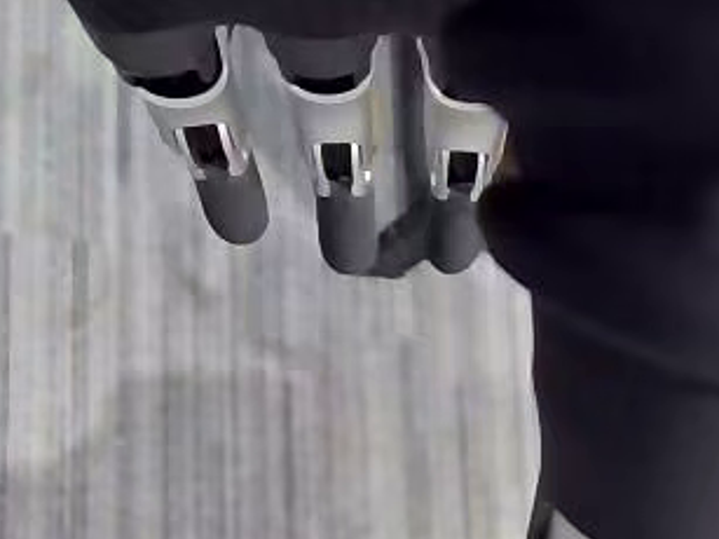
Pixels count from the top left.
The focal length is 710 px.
**Question:** What's the distance to point (x=26, y=352) from the camera position? Measure in millimetres.
**Answer:** About 619 mm

**Question:** What distance is there between point (x=361, y=418) and point (x=270, y=537)? Measure in millimetres.
**Answer:** About 132 mm

**Question:** checking depth order, point (x=270, y=537) or point (x=535, y=537) nearer the camera?
**Answer:** Point (x=535, y=537)

**Question:** 930 mm: is point (x=73, y=312) farther than that from the camera?
**Answer:** No

**Question:** Roughly how far is point (x=73, y=312) from point (x=26, y=352) in the actual scene? Measure in millimetres.
**Answer:** About 46 mm

**Question:** How distant is point (x=15, y=66) from point (x=258, y=505)? Measure in millimetres.
**Answer:** About 423 mm

